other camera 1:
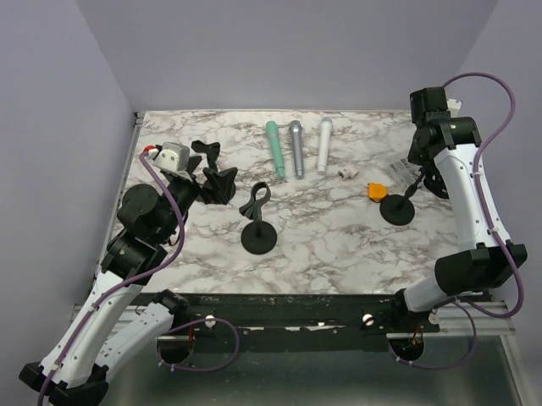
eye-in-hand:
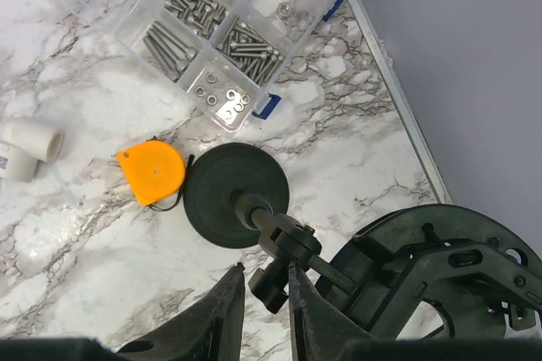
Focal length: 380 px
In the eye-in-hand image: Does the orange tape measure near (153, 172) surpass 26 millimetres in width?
Yep.

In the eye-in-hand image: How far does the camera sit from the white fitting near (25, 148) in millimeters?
Along the camera's viewing axis, the white fitting near (25, 148) is 324 millimetres out.

